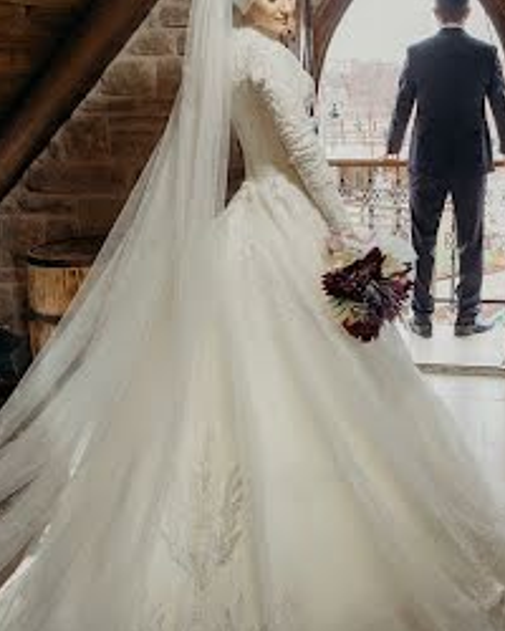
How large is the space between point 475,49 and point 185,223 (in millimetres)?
2616

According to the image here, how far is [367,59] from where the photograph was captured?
31.6 feet

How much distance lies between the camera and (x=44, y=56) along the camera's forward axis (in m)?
3.46

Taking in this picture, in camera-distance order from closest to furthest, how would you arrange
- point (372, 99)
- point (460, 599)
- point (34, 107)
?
point (460, 599), point (34, 107), point (372, 99)

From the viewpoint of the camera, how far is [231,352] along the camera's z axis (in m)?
2.20

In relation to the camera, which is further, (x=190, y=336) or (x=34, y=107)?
(x=34, y=107)

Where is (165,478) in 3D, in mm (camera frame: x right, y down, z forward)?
(-206, 395, 2130)

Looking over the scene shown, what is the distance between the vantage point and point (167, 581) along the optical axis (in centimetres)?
207

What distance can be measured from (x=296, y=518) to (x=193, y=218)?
844 mm

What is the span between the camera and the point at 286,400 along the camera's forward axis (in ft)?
7.24

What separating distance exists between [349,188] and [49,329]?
13.8ft

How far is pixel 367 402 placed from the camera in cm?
224

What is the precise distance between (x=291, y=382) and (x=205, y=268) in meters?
0.38

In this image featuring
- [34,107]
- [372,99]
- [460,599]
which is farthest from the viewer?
[372,99]

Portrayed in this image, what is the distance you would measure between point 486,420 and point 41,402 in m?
2.04

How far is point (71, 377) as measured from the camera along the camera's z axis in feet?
8.05

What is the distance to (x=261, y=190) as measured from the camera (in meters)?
2.42

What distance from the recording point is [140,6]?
11.4ft

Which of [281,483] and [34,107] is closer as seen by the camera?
[281,483]

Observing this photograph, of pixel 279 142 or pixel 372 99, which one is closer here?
pixel 279 142

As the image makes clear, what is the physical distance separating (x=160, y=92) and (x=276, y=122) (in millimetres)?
1595

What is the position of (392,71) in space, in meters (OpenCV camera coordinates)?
(1.65, -2.87, 9.61)

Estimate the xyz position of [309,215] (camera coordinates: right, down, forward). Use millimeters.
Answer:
(167, -290, 2405)
